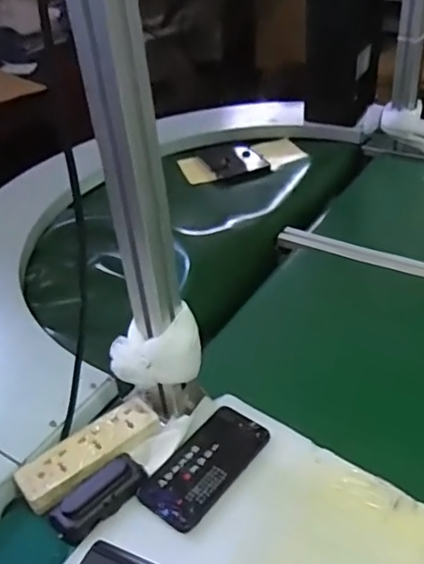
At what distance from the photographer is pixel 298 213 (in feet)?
3.79

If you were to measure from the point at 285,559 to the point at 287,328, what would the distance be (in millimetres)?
349

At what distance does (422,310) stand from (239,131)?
0.78 metres

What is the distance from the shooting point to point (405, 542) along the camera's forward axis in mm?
568

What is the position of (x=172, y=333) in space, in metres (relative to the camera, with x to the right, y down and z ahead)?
(-0.044, 0.057, 0.640)

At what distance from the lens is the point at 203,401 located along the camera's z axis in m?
0.73

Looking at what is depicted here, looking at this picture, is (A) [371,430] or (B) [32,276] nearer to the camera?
(A) [371,430]

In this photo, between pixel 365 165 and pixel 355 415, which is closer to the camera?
pixel 355 415

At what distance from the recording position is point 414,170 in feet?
4.22

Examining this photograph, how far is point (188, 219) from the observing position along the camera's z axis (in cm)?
132.9

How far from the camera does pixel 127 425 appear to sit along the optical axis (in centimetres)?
69.0

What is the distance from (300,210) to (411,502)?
681 millimetres

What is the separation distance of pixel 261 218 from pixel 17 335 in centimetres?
49.4

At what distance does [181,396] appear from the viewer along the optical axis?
0.71 m

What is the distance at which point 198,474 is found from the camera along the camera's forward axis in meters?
0.64

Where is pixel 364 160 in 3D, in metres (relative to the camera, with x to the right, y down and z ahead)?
(0.349, -0.278, 1.336)

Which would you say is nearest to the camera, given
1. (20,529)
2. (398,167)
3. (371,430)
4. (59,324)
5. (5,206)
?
(20,529)

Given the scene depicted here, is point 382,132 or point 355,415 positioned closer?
point 355,415

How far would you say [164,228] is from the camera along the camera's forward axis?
581mm

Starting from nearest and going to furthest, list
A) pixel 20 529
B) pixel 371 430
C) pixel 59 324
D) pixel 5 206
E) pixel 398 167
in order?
pixel 20 529
pixel 371 430
pixel 59 324
pixel 5 206
pixel 398 167

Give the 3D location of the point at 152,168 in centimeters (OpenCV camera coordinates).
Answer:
(-5.4, -10.3, 53.5)

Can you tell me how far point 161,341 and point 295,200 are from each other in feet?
2.16
